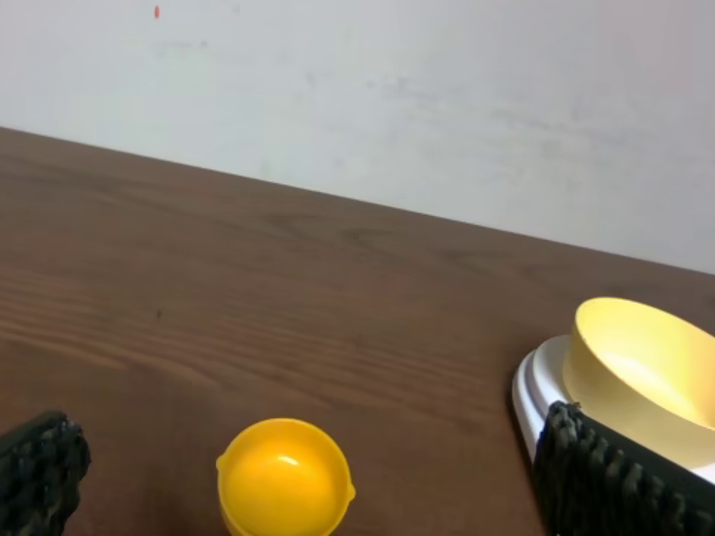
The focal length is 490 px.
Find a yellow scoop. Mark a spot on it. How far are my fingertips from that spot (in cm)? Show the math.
Where the fingertips would meet: pixel (310, 439), depth ≈ 9.5 cm
Yellow scoop: pixel (286, 490), depth ≈ 25.2 cm
Ahead = object depth - fingertip depth = 25.2 - 9.5 = 15.7 cm
Right of the fingertips ≈ -1.4 cm
Down from the fingertips ≈ 8.2 cm
Straight-line distance = √(ahead² + right² + down²) = √(15.7² + (-1.4)² + 8.2²) = 17.8 cm
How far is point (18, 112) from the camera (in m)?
0.578
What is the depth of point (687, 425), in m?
0.250
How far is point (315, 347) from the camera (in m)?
0.364
